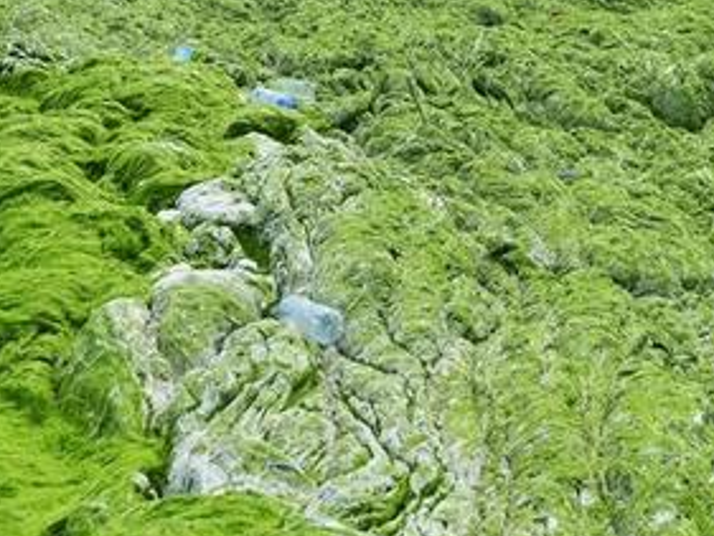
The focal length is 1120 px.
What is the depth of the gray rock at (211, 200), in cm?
402.3
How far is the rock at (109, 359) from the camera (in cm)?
300.2
